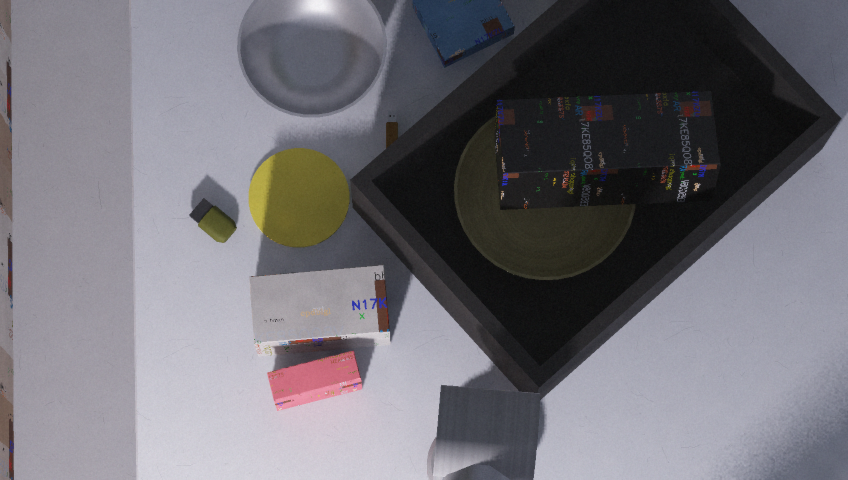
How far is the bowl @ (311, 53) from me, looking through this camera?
2.63 m

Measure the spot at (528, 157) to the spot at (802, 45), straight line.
0.34 m

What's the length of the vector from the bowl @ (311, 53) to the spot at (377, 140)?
0.11 m

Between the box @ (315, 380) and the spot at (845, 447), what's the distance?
0.51 m

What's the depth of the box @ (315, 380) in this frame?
2.50 m

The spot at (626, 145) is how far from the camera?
2.48 m

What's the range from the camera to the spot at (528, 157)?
2.47 m

